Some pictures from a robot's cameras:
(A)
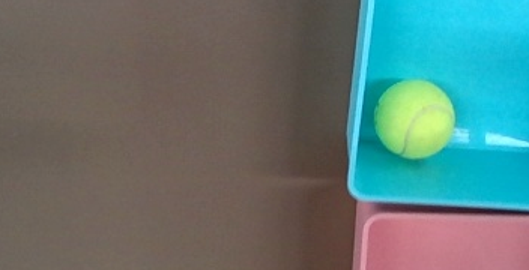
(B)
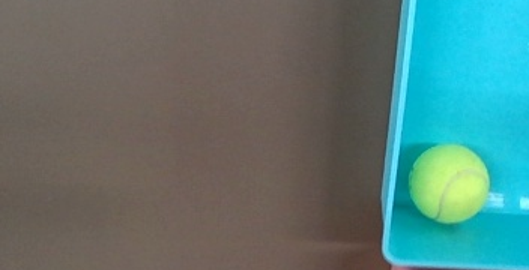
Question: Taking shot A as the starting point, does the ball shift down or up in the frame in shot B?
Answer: down

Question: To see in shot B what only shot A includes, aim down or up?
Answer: down

